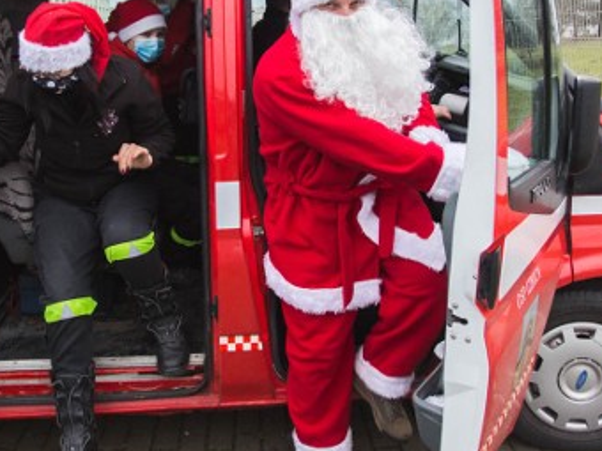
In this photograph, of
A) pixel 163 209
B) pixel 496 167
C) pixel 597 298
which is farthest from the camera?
pixel 163 209

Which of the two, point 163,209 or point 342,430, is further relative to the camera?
point 163,209

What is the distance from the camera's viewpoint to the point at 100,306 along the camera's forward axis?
150 inches

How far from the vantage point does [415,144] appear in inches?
94.0

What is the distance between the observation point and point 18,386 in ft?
9.56

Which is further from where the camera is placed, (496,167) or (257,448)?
(257,448)

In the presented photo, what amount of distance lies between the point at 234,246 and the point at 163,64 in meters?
1.52

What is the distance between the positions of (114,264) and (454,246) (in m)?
1.48

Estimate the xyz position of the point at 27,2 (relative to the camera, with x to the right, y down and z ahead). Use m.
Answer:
(-1.54, -1.26, 4.02)

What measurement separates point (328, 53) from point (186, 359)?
139 cm

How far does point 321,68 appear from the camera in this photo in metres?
2.40

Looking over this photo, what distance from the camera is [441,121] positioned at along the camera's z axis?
10.4 ft

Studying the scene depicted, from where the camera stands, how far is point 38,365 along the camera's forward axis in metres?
2.93

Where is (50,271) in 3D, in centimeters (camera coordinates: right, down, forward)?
(-98, 17, 289)

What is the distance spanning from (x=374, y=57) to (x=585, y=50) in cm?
385

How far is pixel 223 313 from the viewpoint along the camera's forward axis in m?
2.79

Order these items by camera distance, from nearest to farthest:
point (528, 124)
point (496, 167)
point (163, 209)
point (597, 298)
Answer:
point (496, 167) < point (528, 124) < point (597, 298) < point (163, 209)

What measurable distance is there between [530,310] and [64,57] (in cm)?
186

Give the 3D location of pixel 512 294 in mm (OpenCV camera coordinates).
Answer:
(620, 195, 2235)

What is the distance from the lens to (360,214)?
2.62m

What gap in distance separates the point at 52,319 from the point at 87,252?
30 centimetres

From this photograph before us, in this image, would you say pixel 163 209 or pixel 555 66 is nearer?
pixel 555 66

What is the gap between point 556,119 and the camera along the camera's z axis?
2674mm
